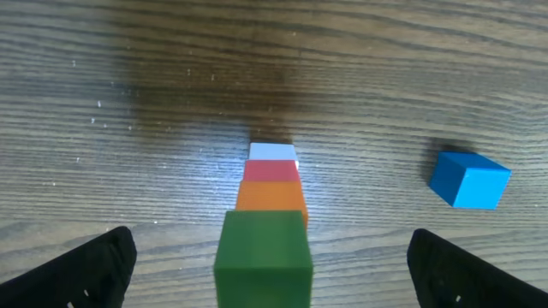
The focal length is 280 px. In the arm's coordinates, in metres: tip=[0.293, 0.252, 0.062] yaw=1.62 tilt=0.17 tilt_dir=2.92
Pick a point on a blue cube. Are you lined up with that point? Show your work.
Blue cube: pixel (468, 179)
Spot straight below the gripper: (273, 242)
Offset right in the image ~ 0.110 m
Offset up in the image ~ 0.003 m
Image right, in the arm's axes = (cos(yaw), sin(yaw)) = (cos(1.62), sin(1.62)) = (-0.049, 0.999)
Image up, in the arm's axes = (-sin(yaw), cos(yaw)) = (-0.999, -0.049)
Move = offset right * image right + offset up * image up = 0.110 * (-0.049, 0.999) + 0.003 * (-0.999, -0.049) = (-0.008, 0.110) m
Target = tip + move = (0.293, 0.252) + (-0.008, 0.110) = (0.285, 0.362) m
Length of the move = sqrt((-0.008)**2 + 0.110**2) = 0.110 m
Lined up (within 0.02 m)? 0.110 >= 0.02, so no
